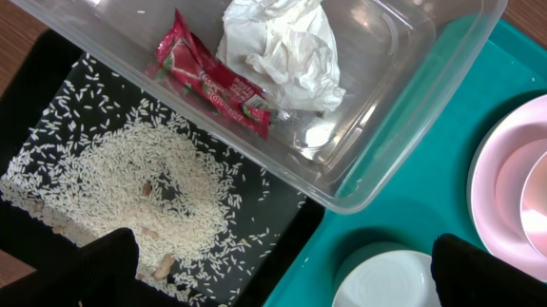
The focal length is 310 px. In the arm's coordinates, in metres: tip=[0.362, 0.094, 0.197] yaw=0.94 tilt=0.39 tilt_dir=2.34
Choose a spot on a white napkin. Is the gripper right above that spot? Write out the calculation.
White napkin: pixel (278, 45)
Going straight down, the gripper lands at: (273, 177)
Error right in the image ≈ 0.004 m
Error up in the image ≈ 0.097 m
Image right, in the arm's axes = (cos(yaw), sin(yaw)) = (cos(0.94), sin(0.94)) = (0.590, 0.808)
Image up, in the arm's axes = (-sin(yaw), cos(yaw)) = (-0.808, 0.590)
Move = error right × image right + error up × image up = 0.004 × (0.590, 0.808) + 0.097 × (-0.808, 0.590) = (-0.076, 0.060) m
New position = tip + move = (0.362, 0.094) + (-0.076, 0.060) = (0.286, 0.154) m
Distance to move = √((-0.076)² + 0.060²) = 0.097 m
Lined up (within 0.02 m)? 0.097 ≥ 0.02, so no
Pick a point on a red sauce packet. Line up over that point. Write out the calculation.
Red sauce packet: pixel (185, 58)
Going straight down, the gripper lands at: (273, 177)
Error right in the image ≈ -0.072 m
Error up in the image ≈ 0.086 m
Image right, in the arm's axes = (cos(yaw), sin(yaw)) = (cos(0.94), sin(0.94)) = (0.590, 0.808)
Image up, in the arm's axes = (-sin(yaw), cos(yaw)) = (-0.808, 0.590)
Move = error right × image right + error up × image up = -0.072 × (0.590, 0.808) + 0.086 × (-0.808, 0.590) = (-0.112, -0.007) m
New position = tip + move = (0.362, 0.094) + (-0.112, -0.007) = (0.250, 0.087) m
Distance to move = √((-0.112)² + (-0.007)²) = 0.112 m
Lined up to begin with (within 0.02 m)? 0.112 ≥ 0.02, so no
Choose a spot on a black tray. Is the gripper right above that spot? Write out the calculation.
Black tray: pixel (17, 234)
Going straight down, the gripper lands at: (273, 177)
Error right in the image ≈ -0.235 m
Error up in the image ≈ -0.075 m
Image right, in the arm's axes = (cos(yaw), sin(yaw)) = (cos(0.94), sin(0.94)) = (0.590, 0.808)
Image up, in the arm's axes = (-sin(yaw), cos(yaw)) = (-0.808, 0.590)
Move = error right × image right + error up × image up = -0.235 × (0.590, 0.808) + (-0.075) × (-0.808, 0.590) = (-0.078, -0.234) m
New position = tip + move = (0.362, 0.094) + (-0.078, -0.234) = (0.284, -0.140) m
Distance to move = √((-0.078)² + (-0.234)²) = 0.247 m
Lined up (within 0.02 m)? 0.247 ≥ 0.02, so no
